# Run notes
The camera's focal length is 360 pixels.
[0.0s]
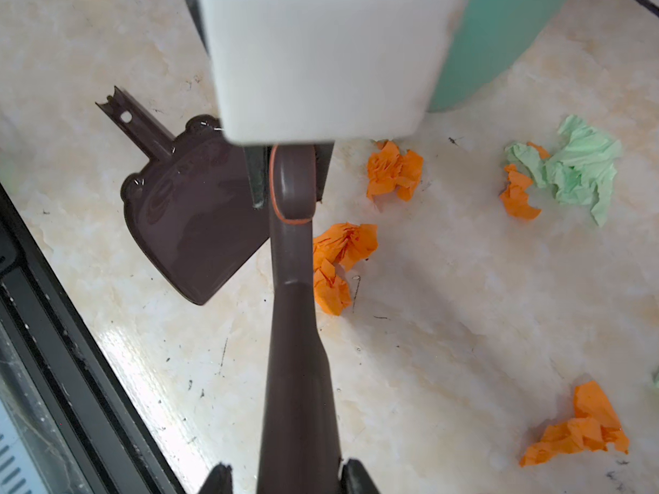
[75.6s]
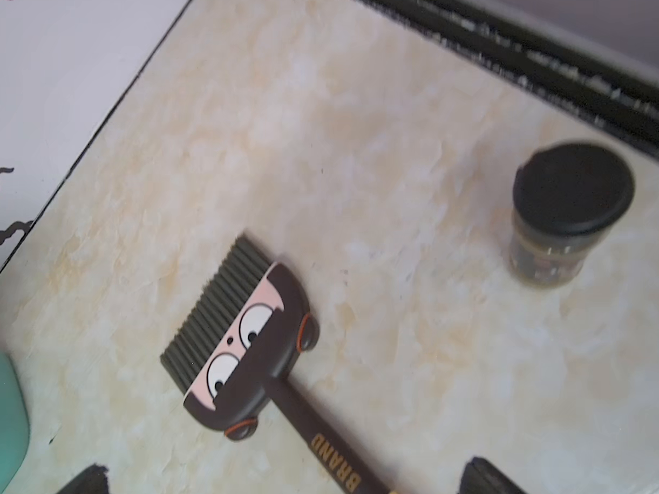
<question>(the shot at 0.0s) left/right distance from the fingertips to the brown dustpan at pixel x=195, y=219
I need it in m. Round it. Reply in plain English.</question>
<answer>Around 0.09 m to the left.</answer>
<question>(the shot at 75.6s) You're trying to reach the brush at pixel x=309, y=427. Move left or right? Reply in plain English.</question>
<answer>Right for the brush at pixel x=309, y=427.</answer>
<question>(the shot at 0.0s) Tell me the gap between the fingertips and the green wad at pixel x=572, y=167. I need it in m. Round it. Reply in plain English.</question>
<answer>0.42 m, roughly.</answer>
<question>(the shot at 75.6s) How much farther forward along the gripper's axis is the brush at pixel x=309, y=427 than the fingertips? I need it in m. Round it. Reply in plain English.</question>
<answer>Roughly 0.13 m ahead of the tips.</answer>
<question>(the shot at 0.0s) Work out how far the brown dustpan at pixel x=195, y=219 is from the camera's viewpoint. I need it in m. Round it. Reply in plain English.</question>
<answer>About 0.37 m.</answer>
